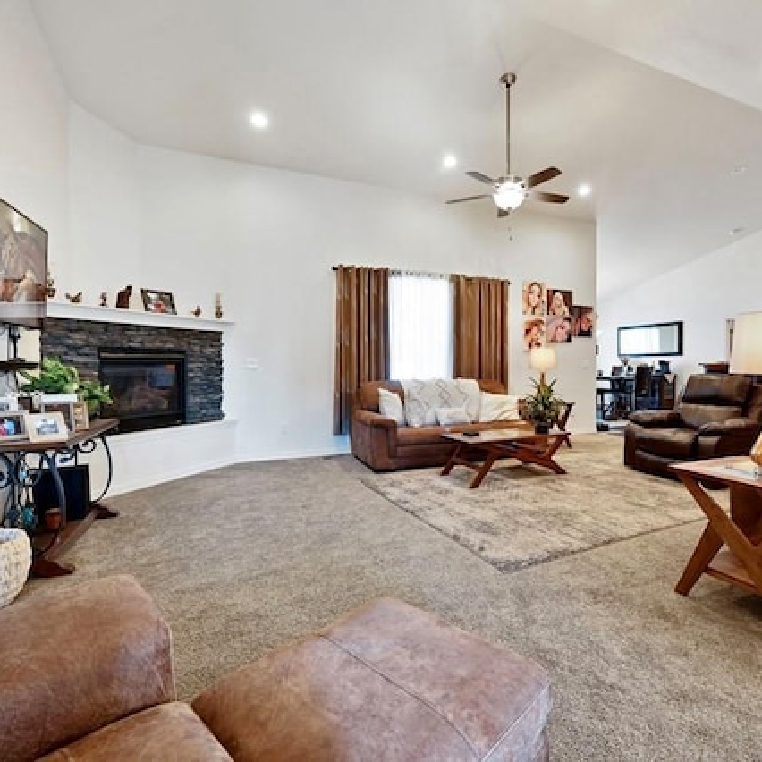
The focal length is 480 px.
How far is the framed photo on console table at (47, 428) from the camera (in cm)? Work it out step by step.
Opposite edges: (25, 426), (67, 426)
Actual size ≈ 23.5 cm
Size in the image = 67 − 25 = 42 px
Distance = focal length × actual size ÷ size in the image = 480 × 23.5 ÷ 42 = 268.6 cm
